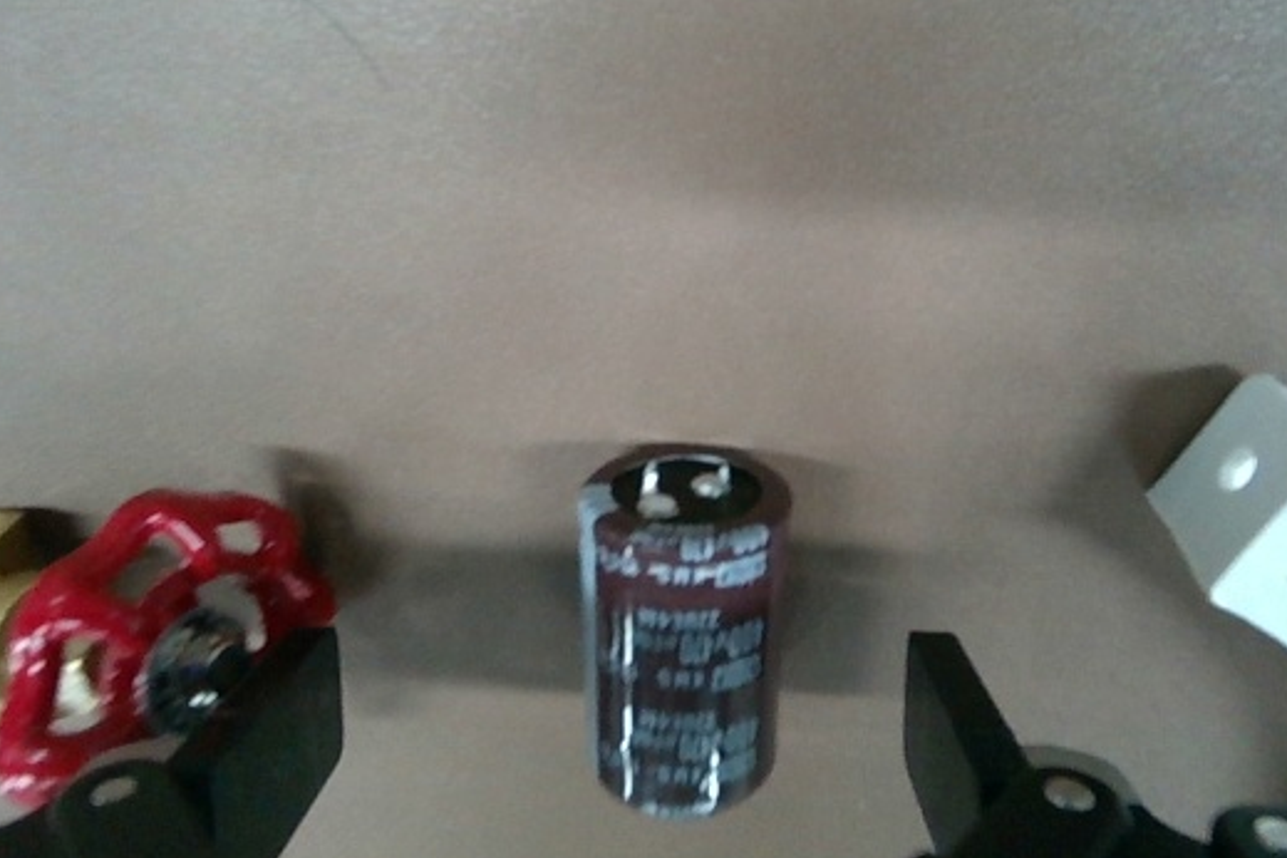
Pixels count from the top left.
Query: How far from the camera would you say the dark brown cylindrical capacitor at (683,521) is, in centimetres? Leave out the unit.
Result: 13
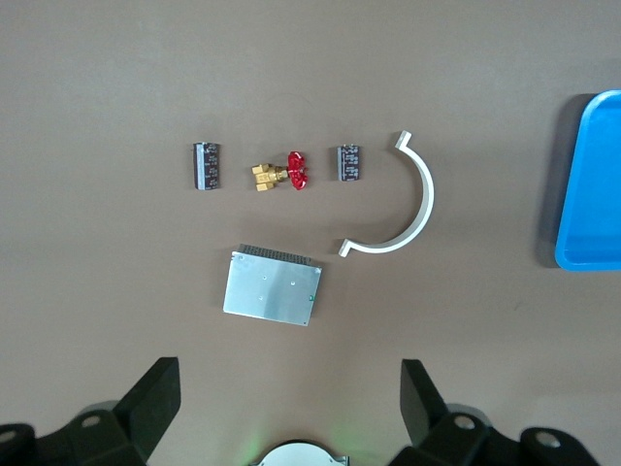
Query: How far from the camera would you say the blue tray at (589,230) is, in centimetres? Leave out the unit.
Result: 59
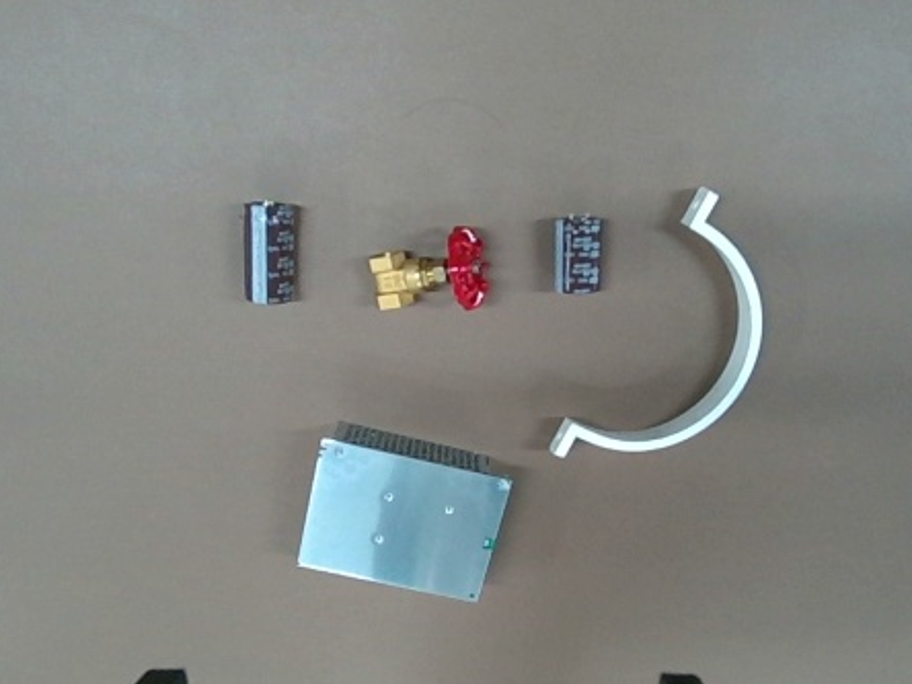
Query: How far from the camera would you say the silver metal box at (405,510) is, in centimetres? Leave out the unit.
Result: 54
